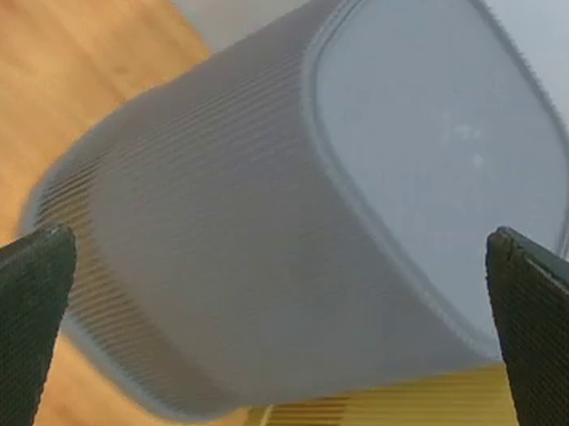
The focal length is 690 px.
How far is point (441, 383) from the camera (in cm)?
46.3
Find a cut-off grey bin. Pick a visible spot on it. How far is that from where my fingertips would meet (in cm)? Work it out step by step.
Where the fingertips would meet: pixel (278, 241), depth: about 14.9 cm
Cut-off grey bin: pixel (280, 201), depth: about 33.3 cm
Forward = object depth - fingertip depth = 33.3 - 14.9 = 18.4 cm
Right of the fingertips: about -0.6 cm
Down from the fingertips: about 0.5 cm
Distance = sqrt(forward^2 + right^2 + down^2) = sqrt(18.4^2 + (-0.6)^2 + 0.5^2) = 18.4 cm
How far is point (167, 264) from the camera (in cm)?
39.9
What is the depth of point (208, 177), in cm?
36.3
